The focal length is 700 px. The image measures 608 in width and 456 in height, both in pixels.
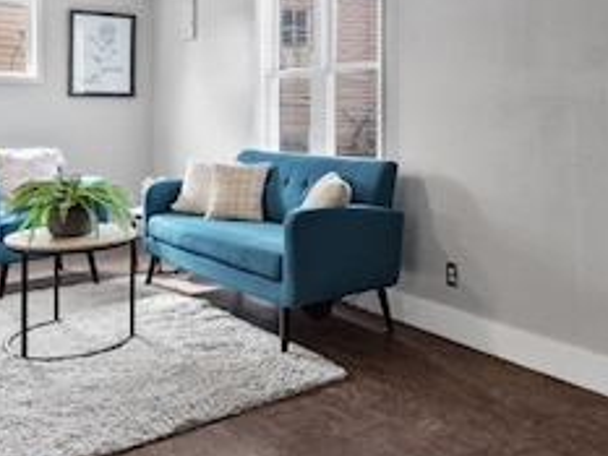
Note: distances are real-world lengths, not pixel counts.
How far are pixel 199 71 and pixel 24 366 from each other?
2966 millimetres

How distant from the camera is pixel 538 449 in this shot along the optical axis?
8.46 feet

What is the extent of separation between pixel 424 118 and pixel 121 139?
10.7ft

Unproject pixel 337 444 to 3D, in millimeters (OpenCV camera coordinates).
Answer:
(114, 726, 2593)

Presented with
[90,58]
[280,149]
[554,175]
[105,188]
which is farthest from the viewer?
[90,58]

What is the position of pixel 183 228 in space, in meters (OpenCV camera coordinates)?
(-0.69, -0.02, 4.07)

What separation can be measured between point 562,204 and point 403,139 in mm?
977

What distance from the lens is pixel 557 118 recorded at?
3037 mm

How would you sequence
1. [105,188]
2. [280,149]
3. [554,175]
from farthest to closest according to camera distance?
[280,149]
[105,188]
[554,175]

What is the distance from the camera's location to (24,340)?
3.20 metres

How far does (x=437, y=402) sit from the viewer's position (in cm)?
294

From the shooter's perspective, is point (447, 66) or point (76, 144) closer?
point (447, 66)

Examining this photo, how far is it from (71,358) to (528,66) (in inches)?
95.6

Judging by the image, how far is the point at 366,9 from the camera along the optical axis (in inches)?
158

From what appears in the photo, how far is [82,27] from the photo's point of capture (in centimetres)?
561

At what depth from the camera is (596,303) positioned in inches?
119

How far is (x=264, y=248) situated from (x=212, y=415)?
937 mm

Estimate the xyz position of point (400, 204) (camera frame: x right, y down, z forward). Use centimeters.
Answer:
(52, -15, 382)

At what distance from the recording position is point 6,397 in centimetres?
283

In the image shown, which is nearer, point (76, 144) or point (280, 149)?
point (280, 149)

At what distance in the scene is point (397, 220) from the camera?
3.62 meters

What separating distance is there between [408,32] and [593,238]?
1418 mm

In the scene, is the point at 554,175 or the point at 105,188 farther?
the point at 105,188
